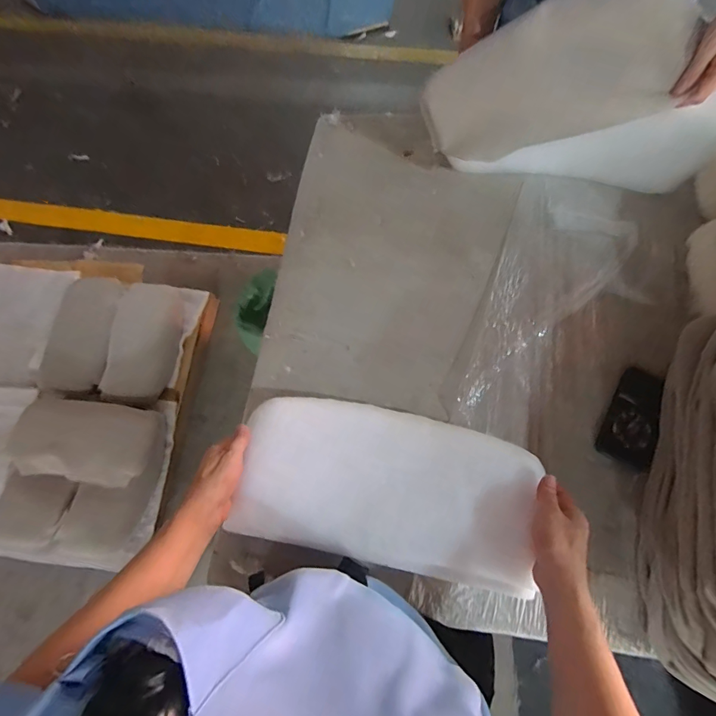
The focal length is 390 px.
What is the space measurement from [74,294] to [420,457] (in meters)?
1.540

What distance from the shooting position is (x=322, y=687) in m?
0.243

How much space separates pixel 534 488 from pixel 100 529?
128.1 cm

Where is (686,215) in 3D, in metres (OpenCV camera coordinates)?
(0.633, -0.275, 0.751)

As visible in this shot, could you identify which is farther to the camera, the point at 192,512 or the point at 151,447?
the point at 151,447

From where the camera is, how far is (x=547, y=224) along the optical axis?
77.9 cm

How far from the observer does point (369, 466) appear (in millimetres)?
584

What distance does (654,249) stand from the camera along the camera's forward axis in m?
0.747

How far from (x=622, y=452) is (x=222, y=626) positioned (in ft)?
2.086

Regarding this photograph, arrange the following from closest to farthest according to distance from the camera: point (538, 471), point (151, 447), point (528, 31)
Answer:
point (538, 471), point (528, 31), point (151, 447)

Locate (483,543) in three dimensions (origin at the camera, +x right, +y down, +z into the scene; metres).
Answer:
(0.172, 0.254, 0.534)

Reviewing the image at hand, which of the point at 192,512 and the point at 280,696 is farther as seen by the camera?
the point at 192,512

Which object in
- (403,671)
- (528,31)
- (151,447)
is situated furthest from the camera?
(151,447)

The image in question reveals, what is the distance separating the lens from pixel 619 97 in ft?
2.052

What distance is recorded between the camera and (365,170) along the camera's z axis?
86.3 centimetres

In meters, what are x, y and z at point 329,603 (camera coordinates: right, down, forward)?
(-0.026, 0.222, 0.352)

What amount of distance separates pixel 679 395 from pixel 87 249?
2.170 m

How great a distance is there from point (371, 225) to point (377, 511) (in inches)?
21.77

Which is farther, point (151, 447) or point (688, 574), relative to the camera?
point (151, 447)

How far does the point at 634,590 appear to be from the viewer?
1.866 feet

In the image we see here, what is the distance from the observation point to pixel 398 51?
2.105 metres

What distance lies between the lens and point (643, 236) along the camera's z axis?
0.756m

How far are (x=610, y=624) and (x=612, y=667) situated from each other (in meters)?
0.244
